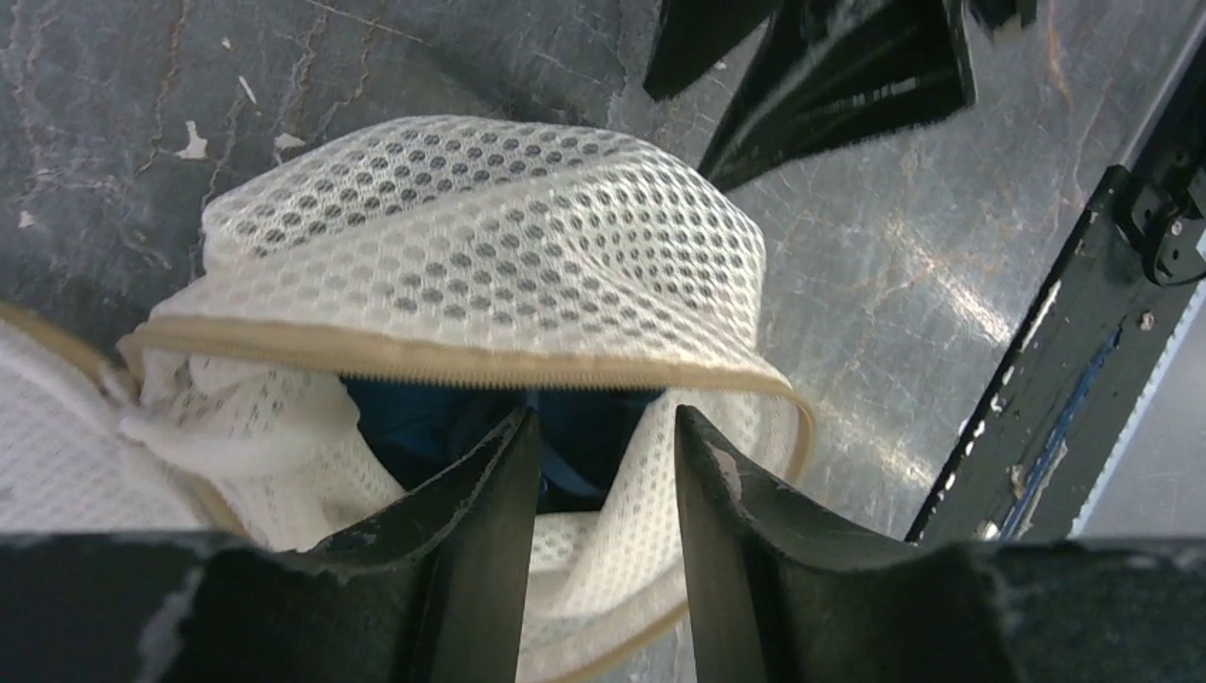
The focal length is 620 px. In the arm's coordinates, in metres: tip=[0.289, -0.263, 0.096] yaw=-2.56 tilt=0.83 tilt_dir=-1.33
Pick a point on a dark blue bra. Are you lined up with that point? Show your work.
Dark blue bra: at (428, 429)
Going straight down, the gripper lands at: (555, 388)
Error right in the picture ≈ -0.038 m
Error up in the picture ≈ -0.011 m
Picture right, in the arm's axes = (cos(yaw), sin(yaw)) = (cos(-2.56), sin(-2.56)) = (-0.836, -0.549)
Picture up, in the arm's axes = (-sin(yaw), cos(yaw)) = (0.549, -0.836)
Move = error right × picture right + error up × picture up = -0.038 × (-0.836, -0.549) + (-0.011) × (0.549, -0.836) = (0.026, 0.030) m
New position = tip + move = (0.289, -0.263) + (0.026, 0.030) = (0.315, -0.233) m
Distance to move = √(0.026² + 0.030²) = 0.040 m
Lined up (within 0.02 m)? 0.040 ≥ 0.02, so no
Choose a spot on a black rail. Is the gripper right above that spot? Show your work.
Black rail: at (1054, 370)
Going straight down, the gripper lands at: (555, 388)
Error right in the picture ≈ 0.307 m
Error up in the picture ≈ -0.020 m, ignoring height (the point only appears above the landing spot because of the viewpoint)
Picture right, in the arm's axes = (cos(yaw), sin(yaw)) = (cos(-2.56), sin(-2.56)) = (-0.836, -0.549)
Picture up, in the arm's axes = (-sin(yaw), cos(yaw)) = (0.549, -0.836)
Move = error right × picture right + error up × picture up = 0.307 × (-0.836, -0.549) + (-0.020) × (0.549, -0.836) = (-0.268, -0.152) m
New position = tip + move = (0.289, -0.263) + (-0.268, -0.152) = (0.021, -0.415) m
Distance to move = √((-0.268)² + (-0.152)²) = 0.308 m
Lined up (within 0.02 m)? 0.308 ≥ 0.02, so no
